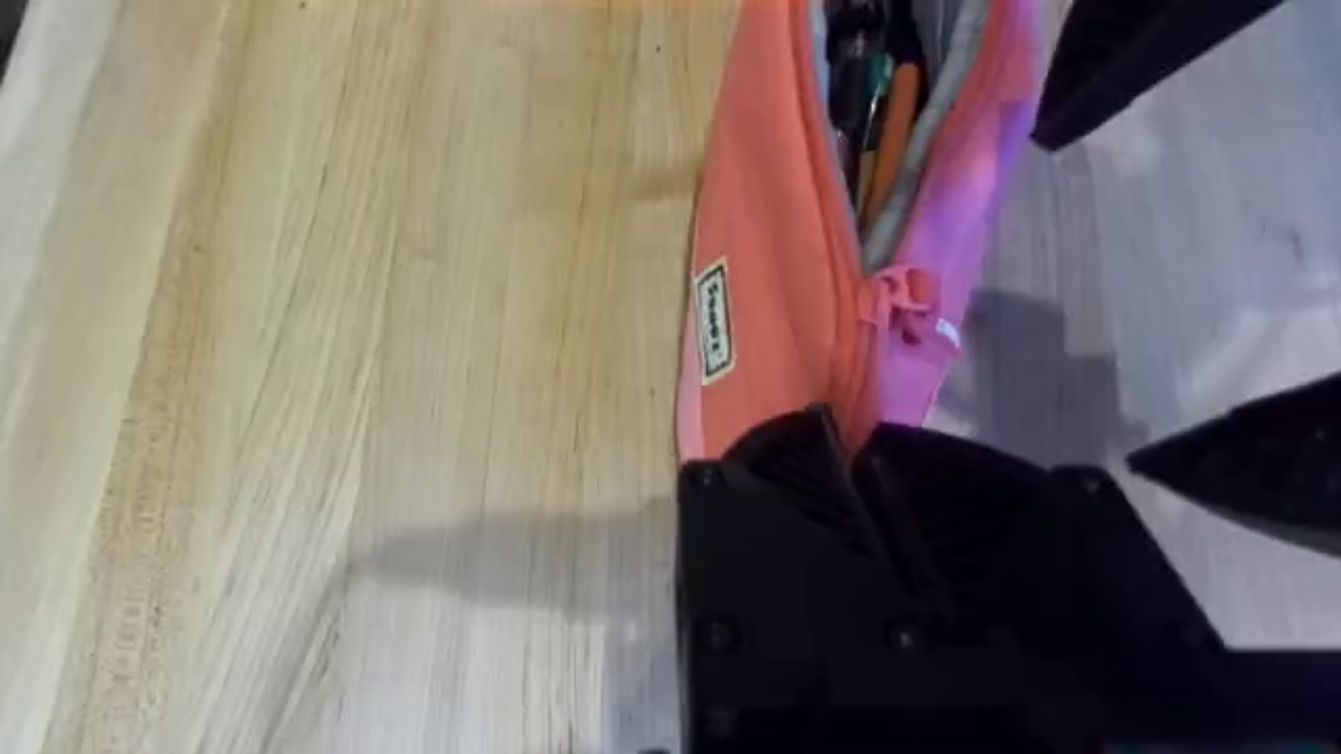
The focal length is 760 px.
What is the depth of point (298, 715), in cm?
25.2
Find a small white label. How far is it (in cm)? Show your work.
Location: (713, 321)
Opposite edges: (710, 267), (717, 378)
Apparent span = √((717 − 710)² + (378 − 267)²) = 111 px
Real span ≈ 3.2 cm
Distance = focal length × real span / apparent span = 760 × 3.2 / 111 = 21.9 cm
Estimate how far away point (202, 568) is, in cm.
26.6
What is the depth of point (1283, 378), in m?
0.278
